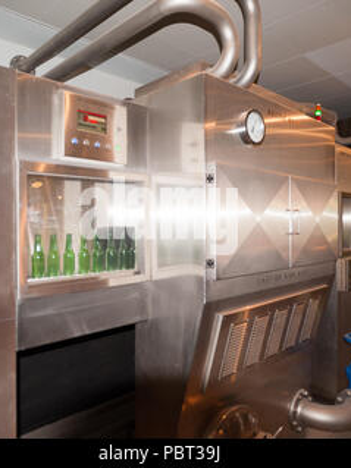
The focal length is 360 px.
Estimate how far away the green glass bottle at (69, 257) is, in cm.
194.7
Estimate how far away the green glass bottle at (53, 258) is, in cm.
186.7
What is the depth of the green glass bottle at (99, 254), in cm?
206.2
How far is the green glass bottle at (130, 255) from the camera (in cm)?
211.3
